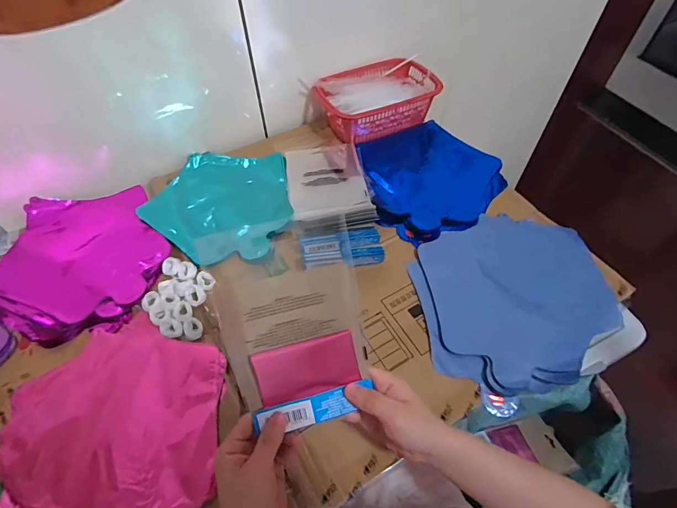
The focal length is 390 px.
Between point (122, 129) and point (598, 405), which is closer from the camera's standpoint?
point (122, 129)

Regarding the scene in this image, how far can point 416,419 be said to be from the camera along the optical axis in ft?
1.153

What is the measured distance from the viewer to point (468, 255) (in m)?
0.576

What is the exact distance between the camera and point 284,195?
24.73 inches

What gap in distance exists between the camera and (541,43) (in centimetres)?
106.5

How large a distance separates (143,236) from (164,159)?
16.1 centimetres

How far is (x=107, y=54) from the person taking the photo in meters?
0.551

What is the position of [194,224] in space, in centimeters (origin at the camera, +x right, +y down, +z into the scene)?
(-22.1, -4.5, 59.9)

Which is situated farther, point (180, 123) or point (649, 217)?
point (649, 217)

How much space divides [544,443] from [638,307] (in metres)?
1.274

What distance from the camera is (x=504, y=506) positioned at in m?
0.371

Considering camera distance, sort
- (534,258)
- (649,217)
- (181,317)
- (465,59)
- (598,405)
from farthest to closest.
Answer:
(649,217)
(465,59)
(598,405)
(534,258)
(181,317)

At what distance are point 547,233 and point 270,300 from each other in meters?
0.425

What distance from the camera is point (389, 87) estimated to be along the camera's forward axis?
2.550 feet

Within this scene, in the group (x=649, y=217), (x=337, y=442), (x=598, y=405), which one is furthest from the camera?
(x=649, y=217)

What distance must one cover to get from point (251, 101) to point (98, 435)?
56.2cm

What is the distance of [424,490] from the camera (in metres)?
0.514

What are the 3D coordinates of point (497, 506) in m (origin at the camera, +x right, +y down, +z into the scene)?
(0.152, 0.241, 0.372)

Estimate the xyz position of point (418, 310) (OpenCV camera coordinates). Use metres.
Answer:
(0.107, 0.075, 0.523)

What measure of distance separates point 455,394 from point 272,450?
23.4cm

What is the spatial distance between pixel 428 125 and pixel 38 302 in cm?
69.7

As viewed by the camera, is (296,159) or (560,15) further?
(560,15)

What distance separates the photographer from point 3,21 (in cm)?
45.2
